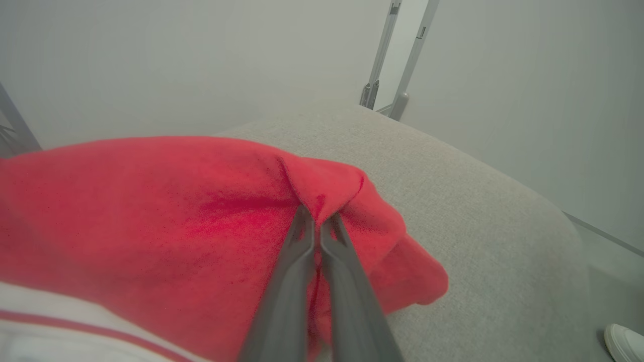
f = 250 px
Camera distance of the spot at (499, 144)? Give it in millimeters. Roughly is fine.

about 709 mm

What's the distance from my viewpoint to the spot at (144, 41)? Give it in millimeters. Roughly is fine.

about 423 mm

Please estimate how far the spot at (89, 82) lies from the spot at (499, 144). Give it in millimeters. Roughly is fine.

about 963 mm

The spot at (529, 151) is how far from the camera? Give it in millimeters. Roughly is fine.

about 666 mm

